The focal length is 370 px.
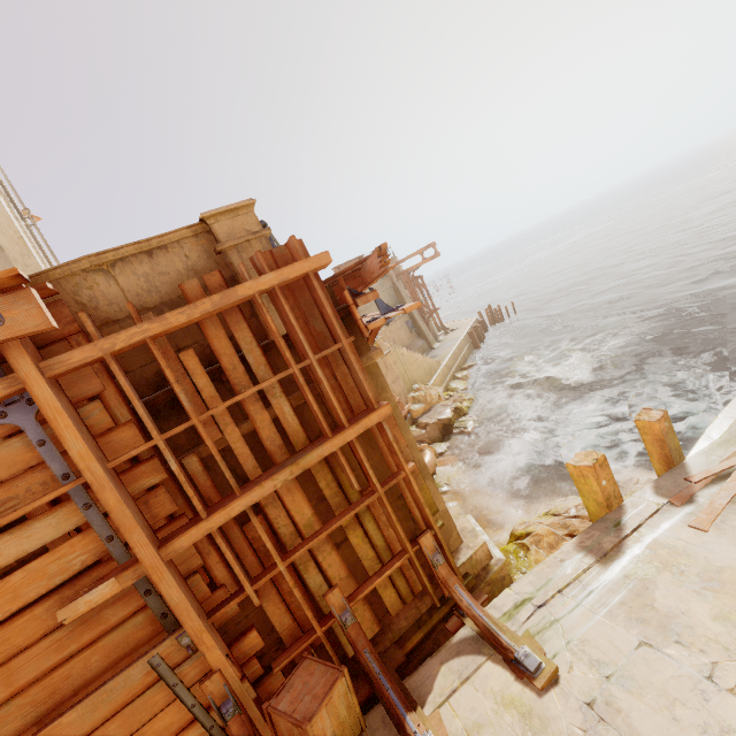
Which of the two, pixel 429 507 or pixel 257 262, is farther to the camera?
pixel 429 507

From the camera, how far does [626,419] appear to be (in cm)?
1206

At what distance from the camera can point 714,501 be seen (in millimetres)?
5195

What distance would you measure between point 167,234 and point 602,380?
16.1 m

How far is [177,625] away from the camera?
3.50 m

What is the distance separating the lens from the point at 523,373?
18.8 metres

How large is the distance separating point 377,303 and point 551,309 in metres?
31.2

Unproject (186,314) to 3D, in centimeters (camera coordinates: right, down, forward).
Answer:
(-170, -50, 346)

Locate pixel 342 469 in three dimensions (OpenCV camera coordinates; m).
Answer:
(-0.30, 1.19, 4.29)

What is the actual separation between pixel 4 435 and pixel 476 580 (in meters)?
5.30

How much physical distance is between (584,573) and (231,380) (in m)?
4.88

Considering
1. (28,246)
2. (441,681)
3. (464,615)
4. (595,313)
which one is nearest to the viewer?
(441,681)

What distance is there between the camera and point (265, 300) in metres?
4.15

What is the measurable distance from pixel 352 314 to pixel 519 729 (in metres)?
4.30

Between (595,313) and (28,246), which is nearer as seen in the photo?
(28,246)

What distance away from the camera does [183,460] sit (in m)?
3.64

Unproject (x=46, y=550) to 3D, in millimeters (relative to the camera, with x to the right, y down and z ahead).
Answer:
(-2840, 1611, 3252)

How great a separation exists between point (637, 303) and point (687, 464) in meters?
21.2

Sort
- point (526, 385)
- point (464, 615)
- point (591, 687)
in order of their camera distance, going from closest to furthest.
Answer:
point (591, 687)
point (464, 615)
point (526, 385)

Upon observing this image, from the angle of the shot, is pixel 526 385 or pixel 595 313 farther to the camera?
pixel 595 313

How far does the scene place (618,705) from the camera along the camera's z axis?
10.4 feet

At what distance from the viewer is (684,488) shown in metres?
5.63

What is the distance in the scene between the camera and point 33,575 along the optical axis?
10.1ft
